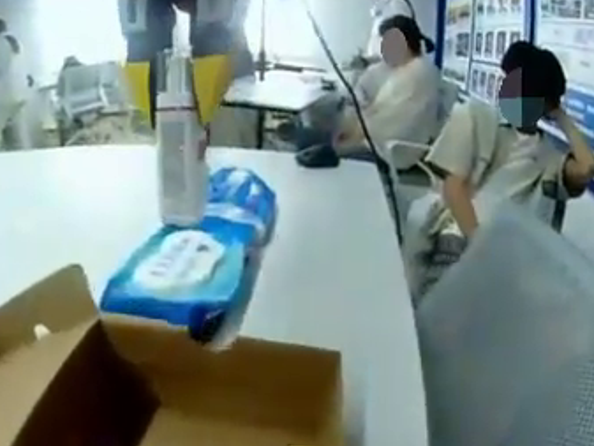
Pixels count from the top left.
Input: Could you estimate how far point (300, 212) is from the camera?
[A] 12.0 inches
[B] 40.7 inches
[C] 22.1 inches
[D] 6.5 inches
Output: C
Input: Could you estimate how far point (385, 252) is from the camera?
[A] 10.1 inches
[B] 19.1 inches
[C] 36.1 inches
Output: B
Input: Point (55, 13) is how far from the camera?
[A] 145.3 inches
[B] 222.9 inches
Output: A
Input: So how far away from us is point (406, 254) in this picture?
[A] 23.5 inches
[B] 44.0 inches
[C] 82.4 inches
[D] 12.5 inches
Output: B
